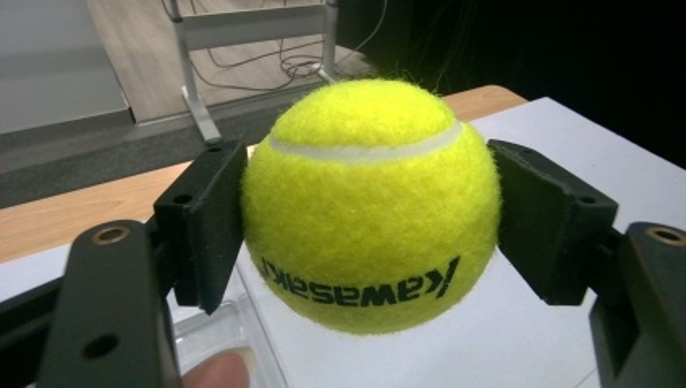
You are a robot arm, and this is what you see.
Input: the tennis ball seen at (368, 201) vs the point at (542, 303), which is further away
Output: point at (542, 303)
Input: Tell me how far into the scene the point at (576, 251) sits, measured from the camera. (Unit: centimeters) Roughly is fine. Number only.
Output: 8
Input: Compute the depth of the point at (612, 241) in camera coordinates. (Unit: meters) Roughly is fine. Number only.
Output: 0.08
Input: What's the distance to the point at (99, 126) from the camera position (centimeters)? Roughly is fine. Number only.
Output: 150
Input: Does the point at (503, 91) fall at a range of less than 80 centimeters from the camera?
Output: Yes.
